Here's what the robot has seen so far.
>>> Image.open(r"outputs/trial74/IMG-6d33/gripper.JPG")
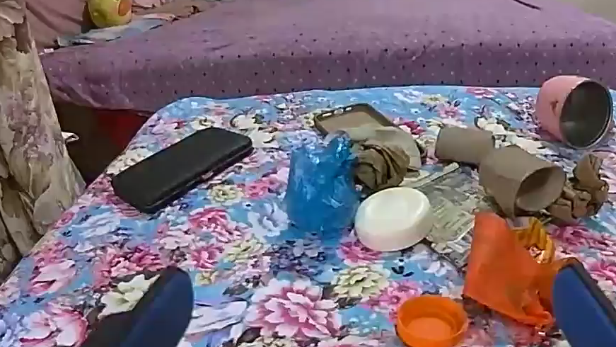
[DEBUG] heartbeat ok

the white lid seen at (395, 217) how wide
Best guess: 6.0 cm.
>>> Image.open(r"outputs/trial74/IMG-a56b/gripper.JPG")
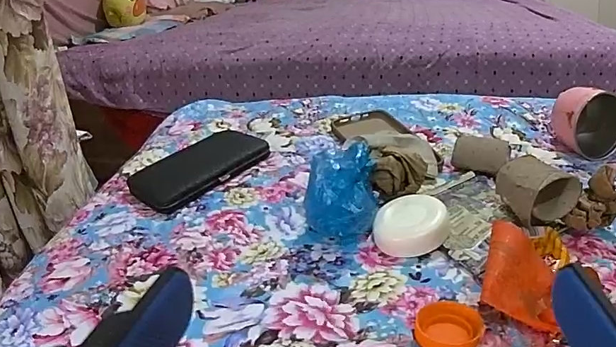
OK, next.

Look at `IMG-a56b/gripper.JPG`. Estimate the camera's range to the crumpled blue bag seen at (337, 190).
Depth: 31.7 cm.
